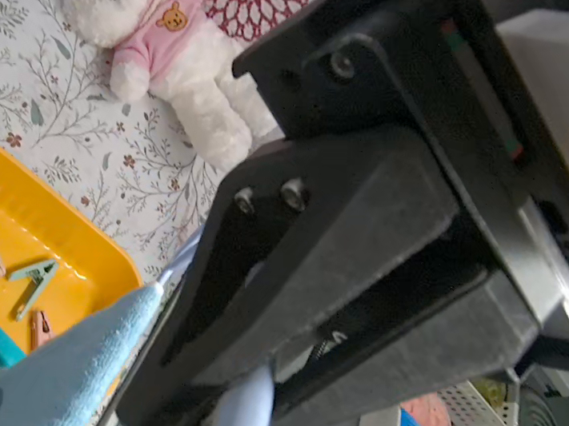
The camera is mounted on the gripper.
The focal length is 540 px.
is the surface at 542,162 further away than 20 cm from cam no
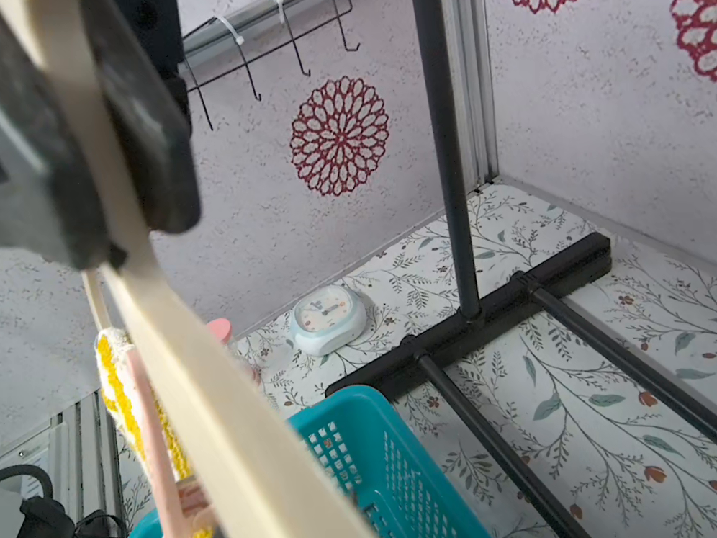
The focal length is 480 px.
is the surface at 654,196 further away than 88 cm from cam no
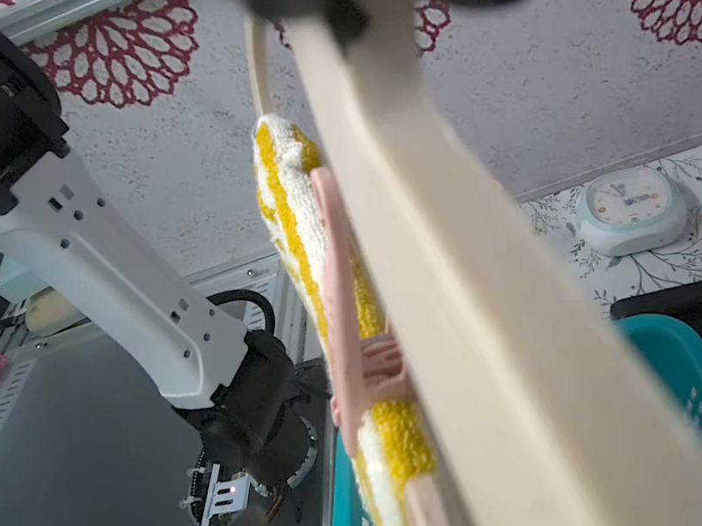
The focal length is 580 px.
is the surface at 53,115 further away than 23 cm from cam yes
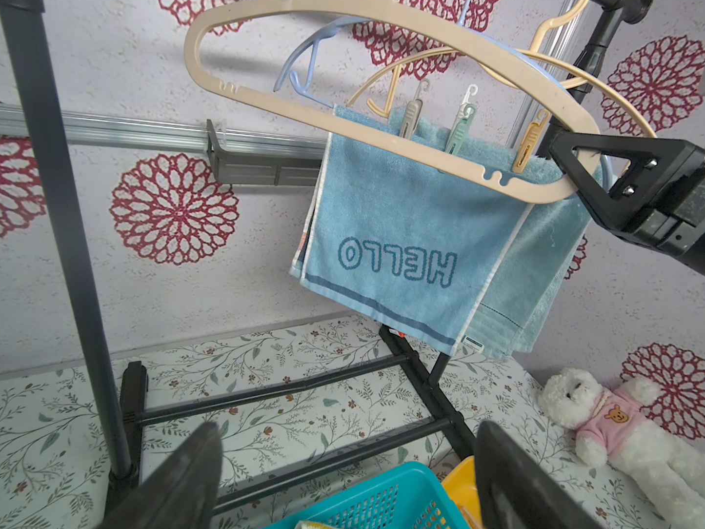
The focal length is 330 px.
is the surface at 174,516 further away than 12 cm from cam no
